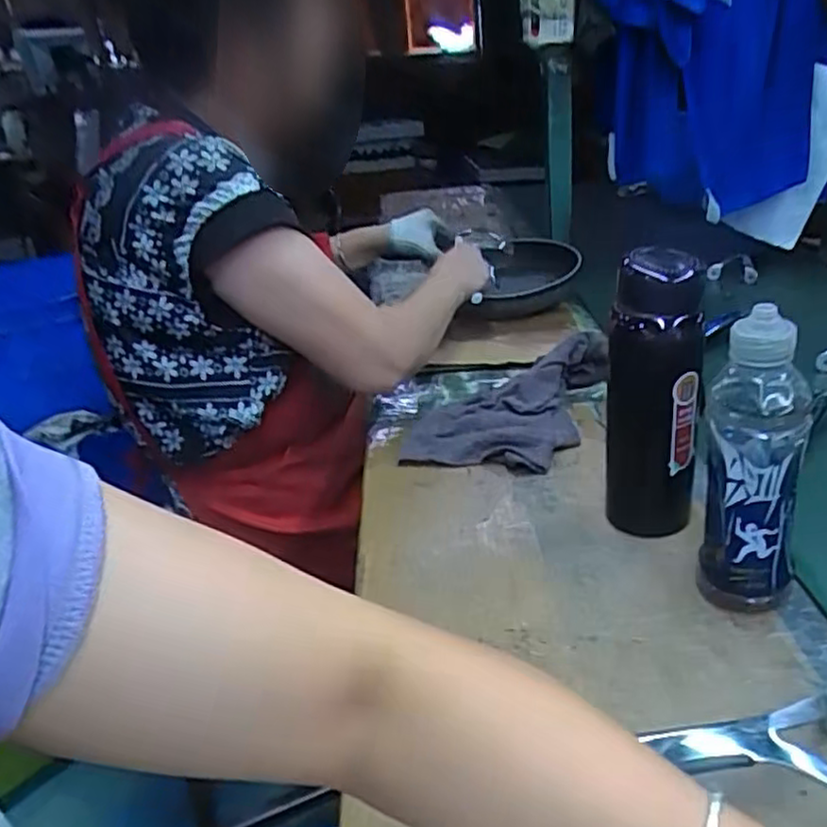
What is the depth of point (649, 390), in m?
0.551
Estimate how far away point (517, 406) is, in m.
0.788
